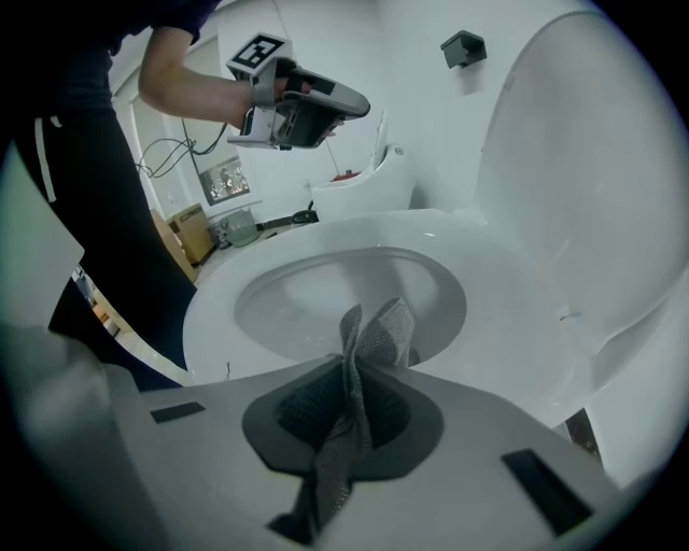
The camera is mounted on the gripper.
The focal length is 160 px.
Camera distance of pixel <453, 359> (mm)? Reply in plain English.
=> Roughly 121 mm.
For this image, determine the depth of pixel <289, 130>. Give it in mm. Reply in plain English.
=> Its depth is about 185 mm.
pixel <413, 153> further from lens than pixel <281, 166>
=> No.
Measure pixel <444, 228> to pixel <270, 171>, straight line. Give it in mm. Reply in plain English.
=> About 1969 mm, straight-line.
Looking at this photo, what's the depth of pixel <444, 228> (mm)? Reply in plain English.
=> It's 263 mm away.
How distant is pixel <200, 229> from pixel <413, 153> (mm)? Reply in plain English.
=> I get 2302 mm.
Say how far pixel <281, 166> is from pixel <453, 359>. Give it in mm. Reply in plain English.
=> Just about 2069 mm.
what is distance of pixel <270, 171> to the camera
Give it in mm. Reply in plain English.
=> 1544 mm from the camera.
